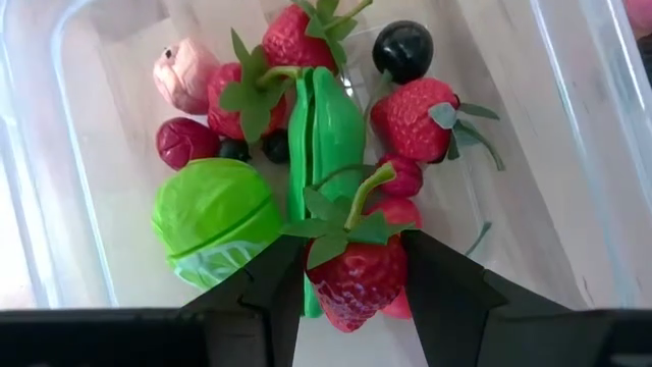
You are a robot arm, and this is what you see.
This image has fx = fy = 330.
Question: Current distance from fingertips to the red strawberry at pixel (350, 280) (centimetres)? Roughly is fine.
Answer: Roughly 2 centimetres

